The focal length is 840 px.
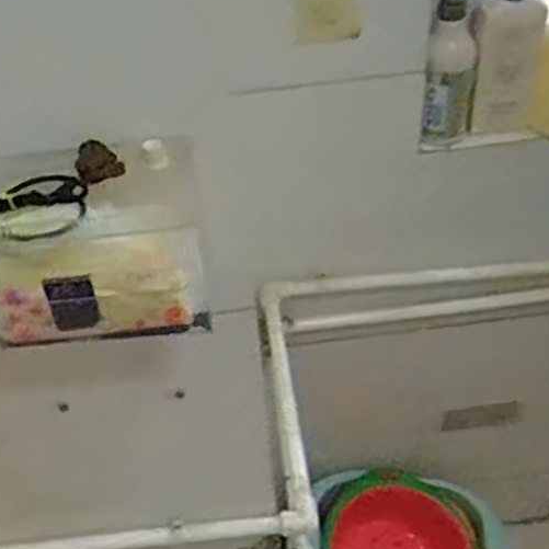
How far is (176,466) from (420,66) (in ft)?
1.866

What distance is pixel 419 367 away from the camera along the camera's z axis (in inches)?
60.07

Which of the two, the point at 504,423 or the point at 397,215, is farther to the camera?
the point at 504,423

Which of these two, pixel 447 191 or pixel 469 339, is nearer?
pixel 447 191

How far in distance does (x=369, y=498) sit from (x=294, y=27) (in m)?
0.902

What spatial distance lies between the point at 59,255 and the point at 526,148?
2.866 feet

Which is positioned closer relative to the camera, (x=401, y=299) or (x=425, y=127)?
(x=425, y=127)

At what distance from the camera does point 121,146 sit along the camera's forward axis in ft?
2.274

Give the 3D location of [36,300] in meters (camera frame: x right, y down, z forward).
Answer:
(-0.173, 0.019, 0.606)

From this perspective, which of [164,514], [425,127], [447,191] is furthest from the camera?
[447,191]

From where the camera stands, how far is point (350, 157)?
128.3 cm

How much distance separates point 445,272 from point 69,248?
2.749 feet

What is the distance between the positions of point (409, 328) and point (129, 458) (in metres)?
0.667

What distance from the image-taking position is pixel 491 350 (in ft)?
4.955

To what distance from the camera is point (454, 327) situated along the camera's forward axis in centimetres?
144.3

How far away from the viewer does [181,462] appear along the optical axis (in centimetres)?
90.2

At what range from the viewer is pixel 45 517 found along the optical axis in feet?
3.035

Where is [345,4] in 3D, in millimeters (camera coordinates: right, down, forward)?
(80, -303, 978)

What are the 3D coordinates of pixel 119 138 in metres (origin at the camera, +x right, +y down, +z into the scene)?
(-0.126, -0.110, 0.690)

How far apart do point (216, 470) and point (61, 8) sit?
20.20 inches

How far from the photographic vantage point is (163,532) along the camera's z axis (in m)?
0.958

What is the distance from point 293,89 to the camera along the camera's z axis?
1182 mm

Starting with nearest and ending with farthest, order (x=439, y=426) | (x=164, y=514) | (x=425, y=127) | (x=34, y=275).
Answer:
1. (x=34, y=275)
2. (x=164, y=514)
3. (x=425, y=127)
4. (x=439, y=426)
